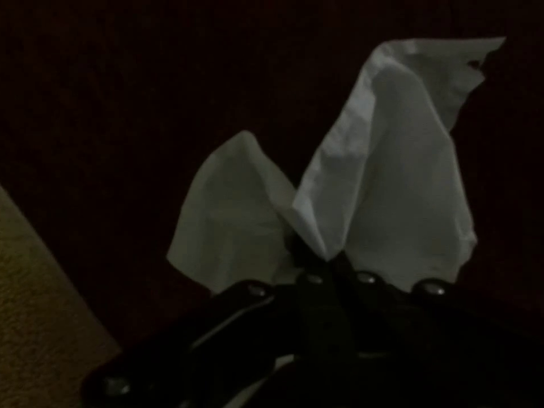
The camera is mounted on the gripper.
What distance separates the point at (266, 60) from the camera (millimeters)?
That's 146 millimeters.
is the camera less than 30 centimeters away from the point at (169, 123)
yes
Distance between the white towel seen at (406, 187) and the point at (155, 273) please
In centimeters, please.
roughly 10.0 centimeters
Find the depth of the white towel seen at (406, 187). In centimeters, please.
The depth is 15.8 centimeters.
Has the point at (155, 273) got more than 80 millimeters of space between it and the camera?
yes
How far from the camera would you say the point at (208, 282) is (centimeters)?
Depth: 15.5 centimeters.
